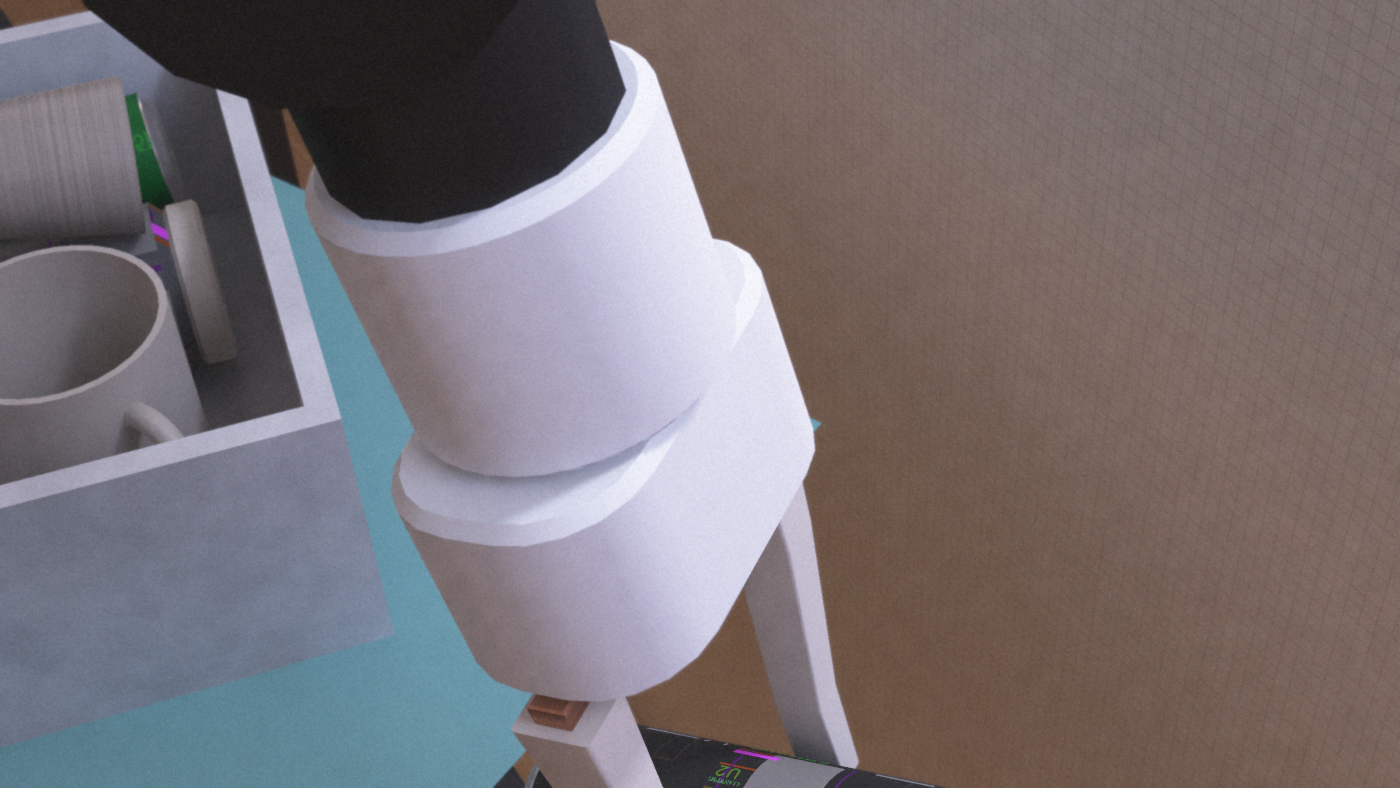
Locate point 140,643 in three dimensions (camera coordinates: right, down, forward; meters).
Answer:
(-0.208, 0.093, 0.741)

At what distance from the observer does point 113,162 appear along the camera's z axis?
79.6cm

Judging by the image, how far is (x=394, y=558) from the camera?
2.665ft

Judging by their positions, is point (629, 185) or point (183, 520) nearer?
point (629, 185)

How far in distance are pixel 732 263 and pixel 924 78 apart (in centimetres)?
55.3

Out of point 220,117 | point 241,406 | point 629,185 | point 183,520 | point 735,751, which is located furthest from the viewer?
point 220,117

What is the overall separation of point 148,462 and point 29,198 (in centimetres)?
16.4

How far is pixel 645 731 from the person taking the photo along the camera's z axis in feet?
1.715

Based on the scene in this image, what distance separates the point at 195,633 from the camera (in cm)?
74.7

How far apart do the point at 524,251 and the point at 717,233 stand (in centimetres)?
89.5

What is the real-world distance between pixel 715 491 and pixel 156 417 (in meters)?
0.392

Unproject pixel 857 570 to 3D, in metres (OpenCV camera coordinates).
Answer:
(0.099, 0.111, 1.257)

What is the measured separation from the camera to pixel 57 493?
2.233 ft

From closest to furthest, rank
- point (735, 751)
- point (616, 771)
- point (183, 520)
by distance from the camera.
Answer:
point (616, 771), point (735, 751), point (183, 520)

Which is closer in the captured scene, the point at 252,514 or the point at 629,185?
the point at 629,185

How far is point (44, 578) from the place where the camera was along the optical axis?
704mm

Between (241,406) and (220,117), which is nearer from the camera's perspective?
(241,406)

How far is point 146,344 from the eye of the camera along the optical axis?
73.8 centimetres

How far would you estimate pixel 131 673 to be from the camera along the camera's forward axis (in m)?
0.750

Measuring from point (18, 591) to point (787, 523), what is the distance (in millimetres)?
353

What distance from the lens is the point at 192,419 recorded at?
2.561 ft

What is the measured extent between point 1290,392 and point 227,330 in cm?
44.3

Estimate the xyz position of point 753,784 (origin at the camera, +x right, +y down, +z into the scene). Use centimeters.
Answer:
(1.3, 9.6, 49.2)
